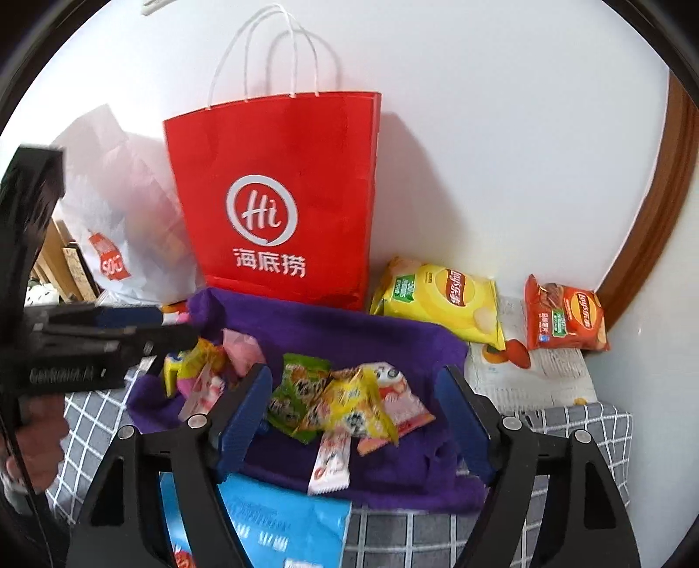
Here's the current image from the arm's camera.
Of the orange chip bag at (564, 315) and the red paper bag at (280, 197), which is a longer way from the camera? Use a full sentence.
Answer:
In this photo, of the orange chip bag at (564, 315) and the red paper bag at (280, 197), the more distant one is the orange chip bag.
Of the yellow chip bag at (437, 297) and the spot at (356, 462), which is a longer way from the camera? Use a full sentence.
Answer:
In this photo, of the yellow chip bag at (437, 297) and the spot at (356, 462), the more distant one is the yellow chip bag at (437, 297).
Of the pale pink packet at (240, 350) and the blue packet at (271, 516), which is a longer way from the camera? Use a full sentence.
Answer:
In this photo, of the pale pink packet at (240, 350) and the blue packet at (271, 516), the more distant one is the pale pink packet.
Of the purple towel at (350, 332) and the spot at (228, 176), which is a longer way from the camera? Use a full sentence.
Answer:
In this photo, of the purple towel at (350, 332) and the spot at (228, 176), the more distant one is the purple towel at (350, 332).
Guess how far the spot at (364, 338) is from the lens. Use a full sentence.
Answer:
The spot at (364, 338) lies at roughly 32.3 centimeters from the camera.
